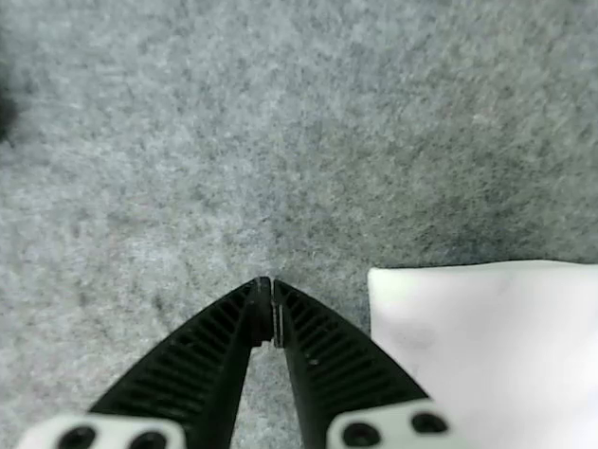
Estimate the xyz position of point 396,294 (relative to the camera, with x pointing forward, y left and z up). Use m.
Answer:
(0.125, -0.028, -0.020)

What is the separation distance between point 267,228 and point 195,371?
0.142ft

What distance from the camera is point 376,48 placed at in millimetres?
103

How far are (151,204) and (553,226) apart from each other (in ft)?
0.362

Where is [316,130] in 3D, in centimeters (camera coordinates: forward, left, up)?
(10.9, -0.4, 2.4)

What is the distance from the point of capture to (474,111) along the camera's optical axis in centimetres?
10.8

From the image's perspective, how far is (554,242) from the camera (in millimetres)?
122

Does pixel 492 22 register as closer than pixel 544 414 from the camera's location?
Yes

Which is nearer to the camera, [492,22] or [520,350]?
[492,22]

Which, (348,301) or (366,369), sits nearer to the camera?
(366,369)

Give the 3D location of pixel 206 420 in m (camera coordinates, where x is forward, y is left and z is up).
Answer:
(0.079, 0.017, -0.036)

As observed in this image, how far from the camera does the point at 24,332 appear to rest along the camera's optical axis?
5.22 inches

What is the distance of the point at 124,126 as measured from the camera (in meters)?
0.108

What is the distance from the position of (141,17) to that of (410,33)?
63mm

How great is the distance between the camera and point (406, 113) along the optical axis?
0.108m

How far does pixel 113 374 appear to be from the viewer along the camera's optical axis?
0.448ft

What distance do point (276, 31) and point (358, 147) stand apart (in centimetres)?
3.4

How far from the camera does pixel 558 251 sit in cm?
12.3

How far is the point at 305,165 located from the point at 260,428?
93 mm

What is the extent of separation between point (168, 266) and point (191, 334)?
3.1cm

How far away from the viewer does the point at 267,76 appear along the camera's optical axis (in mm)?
104
